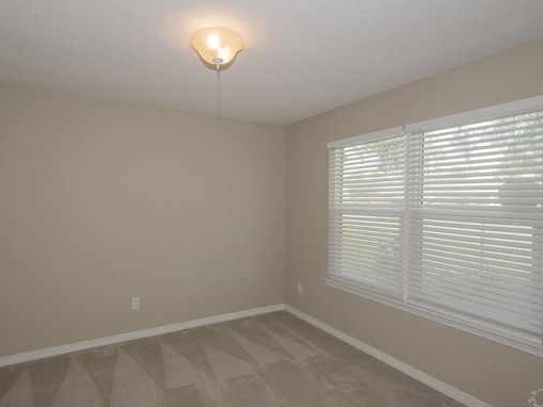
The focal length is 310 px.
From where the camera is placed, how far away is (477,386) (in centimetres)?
233

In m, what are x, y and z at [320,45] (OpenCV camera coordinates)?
(0.32, -1.04, 2.06)

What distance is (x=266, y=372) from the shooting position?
2711 millimetres

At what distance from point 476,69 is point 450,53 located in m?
0.27

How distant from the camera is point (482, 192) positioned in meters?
2.32

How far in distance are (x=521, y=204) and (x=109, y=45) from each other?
290 cm

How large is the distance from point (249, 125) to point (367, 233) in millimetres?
1983

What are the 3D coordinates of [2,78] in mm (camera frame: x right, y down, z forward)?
(-2280, -1063, 2443)

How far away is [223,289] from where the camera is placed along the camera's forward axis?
3.82 meters

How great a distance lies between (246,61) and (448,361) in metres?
2.74

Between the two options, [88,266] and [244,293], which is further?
[244,293]

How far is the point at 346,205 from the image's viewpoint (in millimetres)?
3406

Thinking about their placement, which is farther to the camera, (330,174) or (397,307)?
(330,174)

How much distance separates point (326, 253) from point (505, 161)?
6.28 ft

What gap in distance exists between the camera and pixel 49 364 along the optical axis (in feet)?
8.66

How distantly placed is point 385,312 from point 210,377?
1667 mm

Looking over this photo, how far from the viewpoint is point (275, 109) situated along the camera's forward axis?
3498 millimetres

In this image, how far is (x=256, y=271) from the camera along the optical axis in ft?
13.4

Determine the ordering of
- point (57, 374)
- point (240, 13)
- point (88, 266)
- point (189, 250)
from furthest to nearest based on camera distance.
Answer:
point (189, 250)
point (88, 266)
point (57, 374)
point (240, 13)

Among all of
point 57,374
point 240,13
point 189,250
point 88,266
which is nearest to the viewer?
point 240,13

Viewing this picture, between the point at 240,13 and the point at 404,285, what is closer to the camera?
the point at 240,13

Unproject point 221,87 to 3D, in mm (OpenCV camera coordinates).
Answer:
(-468, -1064, 2803)

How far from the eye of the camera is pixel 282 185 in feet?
14.1
